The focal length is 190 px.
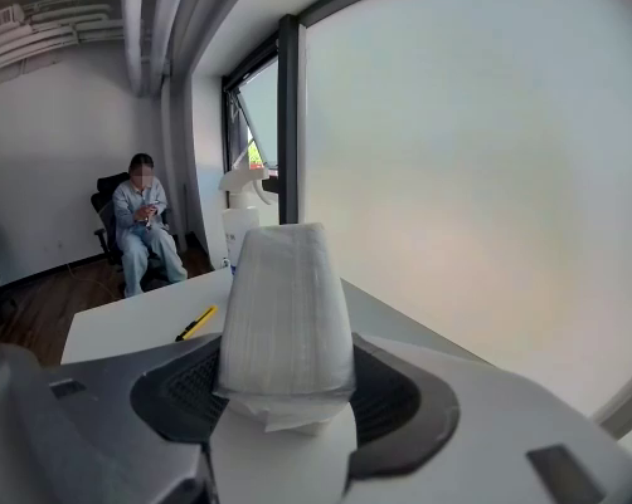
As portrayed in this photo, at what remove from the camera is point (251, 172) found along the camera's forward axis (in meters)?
0.252

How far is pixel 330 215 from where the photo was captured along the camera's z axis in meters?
0.878

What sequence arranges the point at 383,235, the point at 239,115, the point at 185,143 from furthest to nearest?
the point at 185,143, the point at 239,115, the point at 383,235

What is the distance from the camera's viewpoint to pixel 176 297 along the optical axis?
338mm

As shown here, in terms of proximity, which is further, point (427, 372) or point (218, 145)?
point (218, 145)

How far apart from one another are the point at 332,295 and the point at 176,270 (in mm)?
1596

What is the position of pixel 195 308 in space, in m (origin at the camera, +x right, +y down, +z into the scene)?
(-0.232, 0.113, 0.320)

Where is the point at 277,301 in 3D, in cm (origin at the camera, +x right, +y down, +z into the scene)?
(-1.7, 2.2, 8.3)

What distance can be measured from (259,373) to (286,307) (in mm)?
29

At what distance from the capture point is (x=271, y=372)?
6.4 centimetres

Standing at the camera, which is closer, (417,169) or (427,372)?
(427,372)

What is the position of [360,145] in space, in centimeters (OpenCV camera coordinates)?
(17.4, -39.5, 65.2)

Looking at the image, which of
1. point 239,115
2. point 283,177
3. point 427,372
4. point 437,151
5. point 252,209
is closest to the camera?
point 427,372

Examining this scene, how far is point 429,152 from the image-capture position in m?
0.494

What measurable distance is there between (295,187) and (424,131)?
0.633 m

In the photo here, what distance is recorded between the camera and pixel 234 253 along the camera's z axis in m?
0.297

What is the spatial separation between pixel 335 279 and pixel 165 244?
1.487m

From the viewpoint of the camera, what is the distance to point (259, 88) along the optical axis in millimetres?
1041

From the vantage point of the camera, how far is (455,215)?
0.500 meters

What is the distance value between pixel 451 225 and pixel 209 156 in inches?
66.72

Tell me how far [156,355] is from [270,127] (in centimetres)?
139.8

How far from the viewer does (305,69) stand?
26.96 inches

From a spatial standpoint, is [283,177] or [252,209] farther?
[283,177]
